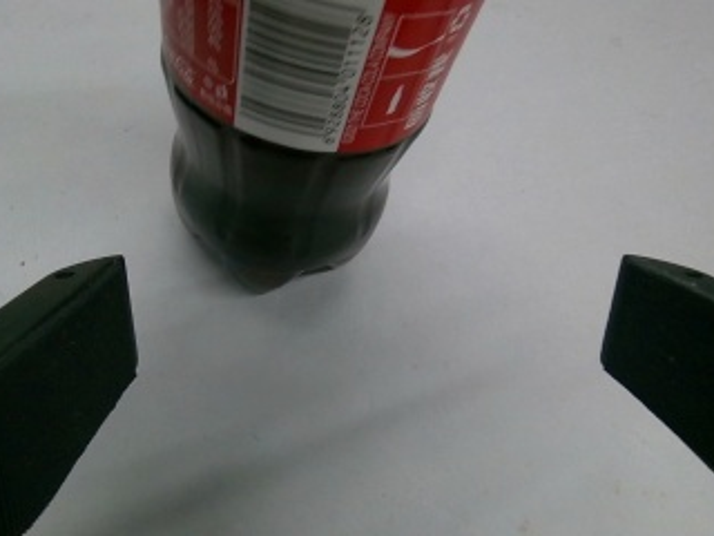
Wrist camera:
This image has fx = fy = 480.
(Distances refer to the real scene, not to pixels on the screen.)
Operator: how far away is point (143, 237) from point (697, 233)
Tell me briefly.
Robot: Around 22.2 centimetres.
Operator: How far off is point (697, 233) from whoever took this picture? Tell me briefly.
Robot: Roughly 21.4 centimetres from the viewpoint.
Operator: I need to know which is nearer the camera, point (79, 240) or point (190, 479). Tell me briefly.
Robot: The nearer one is point (190, 479).
